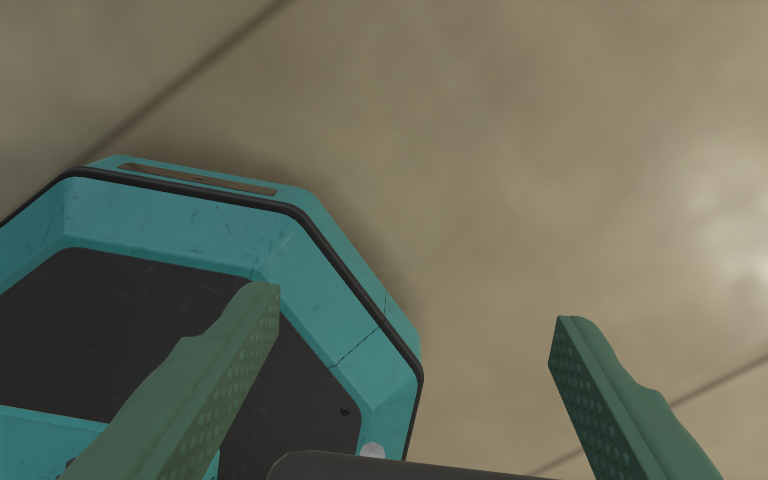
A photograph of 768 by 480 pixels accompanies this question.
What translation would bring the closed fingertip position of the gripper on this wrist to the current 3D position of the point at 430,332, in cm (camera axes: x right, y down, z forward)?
(4.3, 8.0, 46.9)

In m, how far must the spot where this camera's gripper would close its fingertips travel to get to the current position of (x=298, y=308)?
0.306

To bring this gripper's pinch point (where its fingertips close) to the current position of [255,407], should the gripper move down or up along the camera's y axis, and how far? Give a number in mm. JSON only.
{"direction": "down", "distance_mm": 120}

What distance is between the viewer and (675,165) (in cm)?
56.3

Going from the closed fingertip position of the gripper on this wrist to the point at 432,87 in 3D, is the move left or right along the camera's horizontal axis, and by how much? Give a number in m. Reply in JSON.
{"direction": "right", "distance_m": 0.038}

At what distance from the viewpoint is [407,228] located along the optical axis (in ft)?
1.957

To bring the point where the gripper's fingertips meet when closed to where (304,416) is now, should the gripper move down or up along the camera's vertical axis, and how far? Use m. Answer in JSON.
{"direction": "down", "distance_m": 0.128}

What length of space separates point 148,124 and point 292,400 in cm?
31.5

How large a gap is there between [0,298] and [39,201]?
85 mm

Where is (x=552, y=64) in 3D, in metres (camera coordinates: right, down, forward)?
(0.161, -0.168, 0.536)

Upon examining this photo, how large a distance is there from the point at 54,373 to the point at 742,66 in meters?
0.684

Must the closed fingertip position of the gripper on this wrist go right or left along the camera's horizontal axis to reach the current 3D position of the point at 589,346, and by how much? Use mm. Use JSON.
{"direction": "right", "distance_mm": 43}

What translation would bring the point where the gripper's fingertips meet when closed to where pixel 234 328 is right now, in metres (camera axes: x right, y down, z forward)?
(-0.045, -0.004, -0.032)

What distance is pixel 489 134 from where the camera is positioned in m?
0.561

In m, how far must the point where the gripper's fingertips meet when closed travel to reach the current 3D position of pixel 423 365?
0.500

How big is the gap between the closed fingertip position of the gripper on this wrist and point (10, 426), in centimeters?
25.6

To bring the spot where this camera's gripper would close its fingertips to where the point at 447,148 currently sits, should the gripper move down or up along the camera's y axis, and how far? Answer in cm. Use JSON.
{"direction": "up", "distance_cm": 11.8}

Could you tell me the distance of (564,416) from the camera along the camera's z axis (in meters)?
0.664

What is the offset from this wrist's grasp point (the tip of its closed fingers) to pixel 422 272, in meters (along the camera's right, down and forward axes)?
(0.033, 0.010, 0.446)

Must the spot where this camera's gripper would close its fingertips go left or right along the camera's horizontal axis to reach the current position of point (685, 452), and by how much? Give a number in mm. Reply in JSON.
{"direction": "right", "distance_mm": 47}
